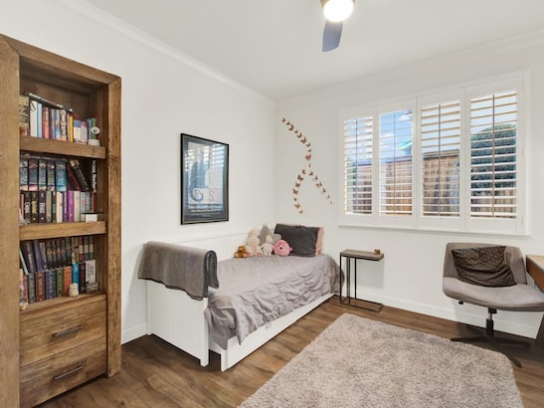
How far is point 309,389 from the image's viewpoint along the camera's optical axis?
5.84 ft

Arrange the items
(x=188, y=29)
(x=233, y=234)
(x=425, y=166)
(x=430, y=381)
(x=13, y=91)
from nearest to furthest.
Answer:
(x=13, y=91) → (x=430, y=381) → (x=188, y=29) → (x=425, y=166) → (x=233, y=234)

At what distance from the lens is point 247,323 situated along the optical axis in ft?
6.88

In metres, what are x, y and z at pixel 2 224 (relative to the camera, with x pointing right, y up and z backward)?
(-1.43, -0.11, -1.48)

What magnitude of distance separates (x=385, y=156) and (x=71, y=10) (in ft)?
10.4

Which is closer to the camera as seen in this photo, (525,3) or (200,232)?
(525,3)

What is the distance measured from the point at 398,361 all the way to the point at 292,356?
0.81 meters

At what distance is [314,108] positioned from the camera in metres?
3.78

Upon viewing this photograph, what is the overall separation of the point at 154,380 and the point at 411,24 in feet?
11.2

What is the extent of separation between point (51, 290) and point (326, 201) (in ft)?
9.60

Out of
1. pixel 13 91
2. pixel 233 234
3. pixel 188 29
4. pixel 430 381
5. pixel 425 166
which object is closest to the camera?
pixel 13 91

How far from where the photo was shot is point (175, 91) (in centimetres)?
281

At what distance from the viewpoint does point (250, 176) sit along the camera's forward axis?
12.5ft

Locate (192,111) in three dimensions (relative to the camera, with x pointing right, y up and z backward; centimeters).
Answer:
(-86, 100, -298)

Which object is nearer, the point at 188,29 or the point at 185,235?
the point at 188,29

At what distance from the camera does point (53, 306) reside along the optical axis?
5.64 feet

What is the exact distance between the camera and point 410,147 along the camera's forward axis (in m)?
3.01

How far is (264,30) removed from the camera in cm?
238

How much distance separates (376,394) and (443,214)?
1948 mm

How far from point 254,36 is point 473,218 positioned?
2.76 meters

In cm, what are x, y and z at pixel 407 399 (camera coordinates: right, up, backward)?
(84, -121, -168)

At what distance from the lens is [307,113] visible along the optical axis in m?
3.85

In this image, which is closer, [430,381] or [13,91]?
[13,91]
